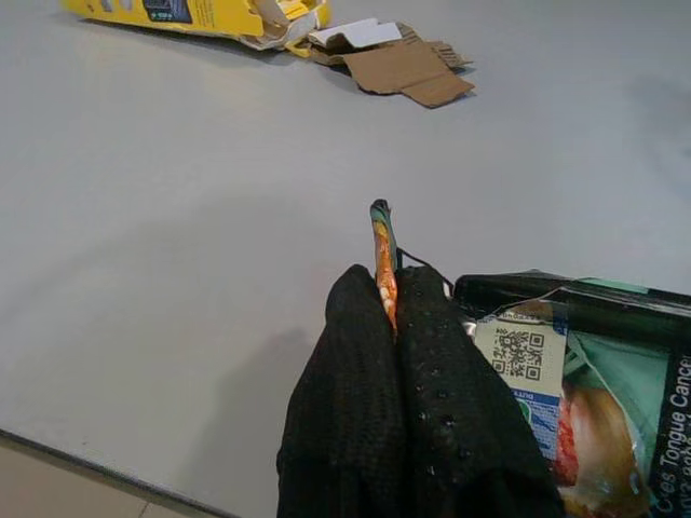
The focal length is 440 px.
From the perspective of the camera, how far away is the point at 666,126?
0.862ft

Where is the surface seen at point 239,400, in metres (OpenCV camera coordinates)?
(-0.032, 0.043, 0.132)

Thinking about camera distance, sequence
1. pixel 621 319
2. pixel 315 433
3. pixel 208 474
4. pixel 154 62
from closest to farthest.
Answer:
pixel 315 433, pixel 621 319, pixel 208 474, pixel 154 62

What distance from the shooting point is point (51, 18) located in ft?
1.209

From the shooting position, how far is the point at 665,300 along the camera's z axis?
0.091 metres

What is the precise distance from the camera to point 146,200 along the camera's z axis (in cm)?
19.9

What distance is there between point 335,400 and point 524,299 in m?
0.062

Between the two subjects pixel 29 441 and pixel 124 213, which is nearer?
pixel 29 441

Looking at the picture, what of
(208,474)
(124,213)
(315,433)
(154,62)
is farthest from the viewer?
(154,62)

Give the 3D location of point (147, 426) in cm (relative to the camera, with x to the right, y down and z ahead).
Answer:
(-5.7, 4.9, 12.6)

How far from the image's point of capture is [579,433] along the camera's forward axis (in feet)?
0.304

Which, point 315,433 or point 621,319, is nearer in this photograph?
point 315,433

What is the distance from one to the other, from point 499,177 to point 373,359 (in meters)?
0.180

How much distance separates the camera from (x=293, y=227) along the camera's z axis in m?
0.189

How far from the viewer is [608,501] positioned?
0.087m

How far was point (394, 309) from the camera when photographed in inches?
3.36

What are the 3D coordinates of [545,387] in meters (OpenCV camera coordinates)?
(0.046, 0.029, 0.098)

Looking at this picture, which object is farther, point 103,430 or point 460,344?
point 103,430

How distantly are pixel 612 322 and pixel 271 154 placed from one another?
0.588 feet

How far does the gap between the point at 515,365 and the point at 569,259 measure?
0.098 meters

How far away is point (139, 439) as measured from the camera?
0.123 m

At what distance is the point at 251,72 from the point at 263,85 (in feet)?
0.078
